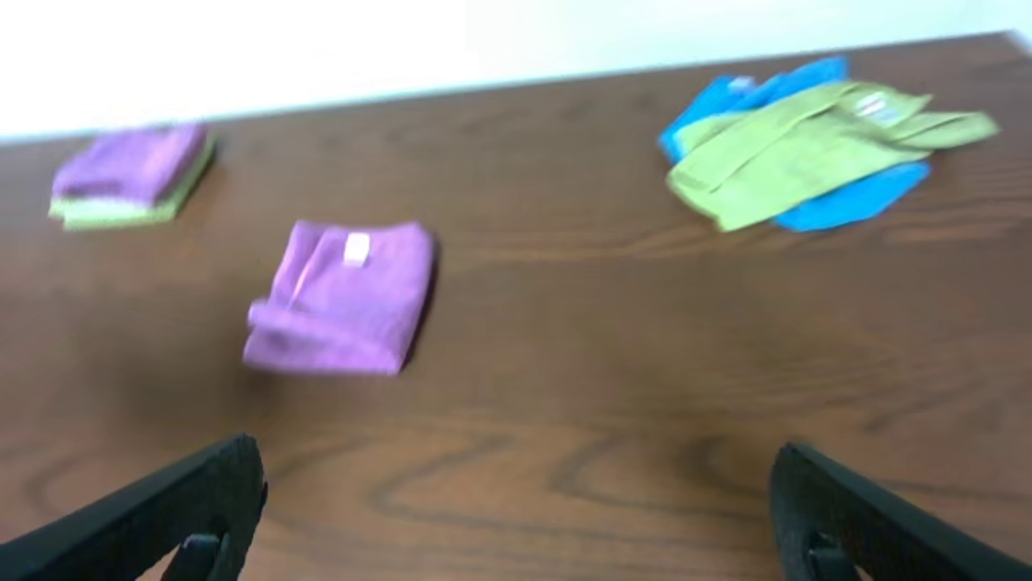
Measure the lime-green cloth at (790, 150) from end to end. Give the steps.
True size ≈ 27.3 cm
Edges: (672, 190), (924, 106)
Size in the image = √((924 - 672)² + (190 - 106)²) = 266 px
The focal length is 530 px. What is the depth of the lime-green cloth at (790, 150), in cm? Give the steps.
Depth = focal length · true size / size in the image = 530 · 27.3 / 266 = 54.4 cm
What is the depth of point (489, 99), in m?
0.72
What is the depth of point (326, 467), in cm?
40.6
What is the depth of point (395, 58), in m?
0.74
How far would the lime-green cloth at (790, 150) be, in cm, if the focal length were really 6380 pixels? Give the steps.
Depth = focal length · true size / size in the image = 6380 · 27.3 / 266 = 654.8 cm
